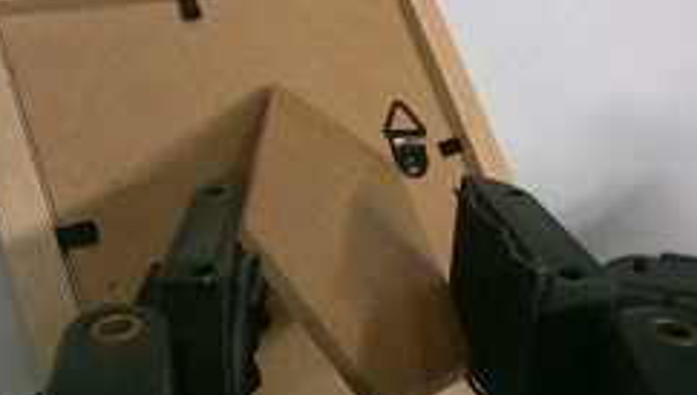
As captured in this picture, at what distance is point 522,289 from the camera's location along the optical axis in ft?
0.244

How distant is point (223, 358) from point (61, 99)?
0.073 m

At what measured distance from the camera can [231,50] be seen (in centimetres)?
13.8

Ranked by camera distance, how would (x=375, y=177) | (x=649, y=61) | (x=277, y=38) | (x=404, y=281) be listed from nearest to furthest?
1. (x=404, y=281)
2. (x=375, y=177)
3. (x=277, y=38)
4. (x=649, y=61)

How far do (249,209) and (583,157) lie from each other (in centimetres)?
17.1

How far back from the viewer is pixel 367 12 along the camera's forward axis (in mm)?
160

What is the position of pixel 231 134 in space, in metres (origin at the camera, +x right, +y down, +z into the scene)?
(-0.024, -0.013, 0.125)

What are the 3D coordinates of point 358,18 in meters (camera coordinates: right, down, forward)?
(0.002, -0.045, 0.158)

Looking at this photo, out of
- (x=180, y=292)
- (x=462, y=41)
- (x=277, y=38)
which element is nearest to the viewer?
(x=180, y=292)

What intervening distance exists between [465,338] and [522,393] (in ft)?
0.057

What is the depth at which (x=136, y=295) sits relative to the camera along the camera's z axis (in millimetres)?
95

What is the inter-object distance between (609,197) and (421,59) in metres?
0.102

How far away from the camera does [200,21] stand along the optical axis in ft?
0.449

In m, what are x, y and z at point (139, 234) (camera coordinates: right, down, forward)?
(-0.036, 0.006, 0.104)

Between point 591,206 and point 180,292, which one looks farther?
point 591,206

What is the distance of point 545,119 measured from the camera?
22.3 cm

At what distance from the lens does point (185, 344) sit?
7.1cm

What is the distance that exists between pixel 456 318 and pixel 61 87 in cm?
8.6

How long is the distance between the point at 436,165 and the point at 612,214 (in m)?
0.100

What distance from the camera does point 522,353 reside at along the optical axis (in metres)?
0.074

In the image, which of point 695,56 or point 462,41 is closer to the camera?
point 462,41

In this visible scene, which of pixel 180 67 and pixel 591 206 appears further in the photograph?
pixel 591 206

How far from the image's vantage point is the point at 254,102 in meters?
0.135
